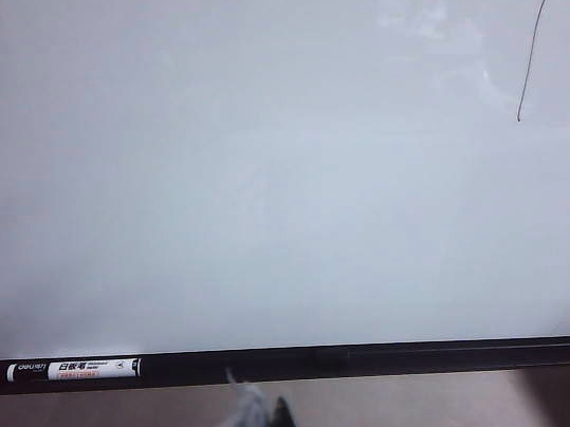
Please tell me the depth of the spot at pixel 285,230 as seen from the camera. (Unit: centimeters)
39.9 centimeters.
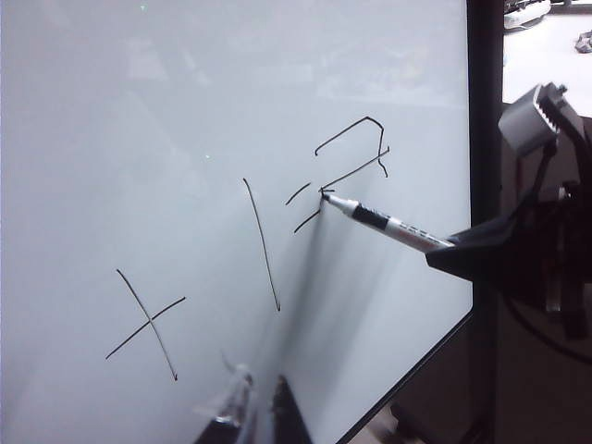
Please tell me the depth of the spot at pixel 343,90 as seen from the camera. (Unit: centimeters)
32.5 centimeters.
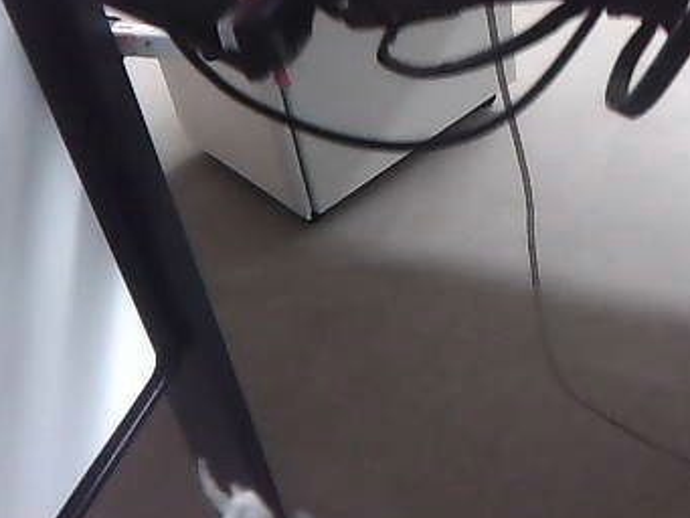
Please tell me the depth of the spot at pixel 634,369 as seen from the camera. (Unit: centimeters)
127.3 centimeters.
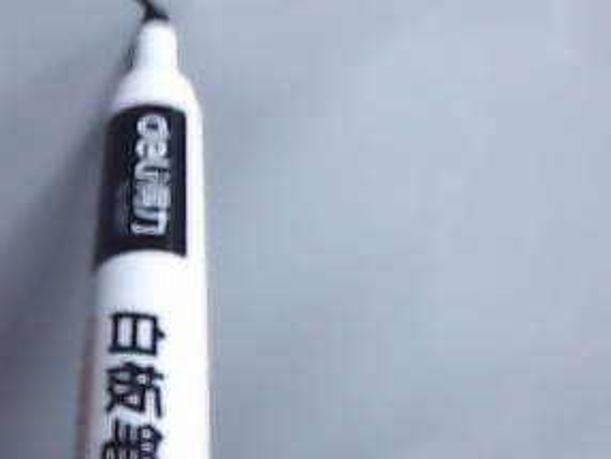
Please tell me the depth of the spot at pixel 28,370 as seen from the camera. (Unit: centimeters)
22.3 centimeters.
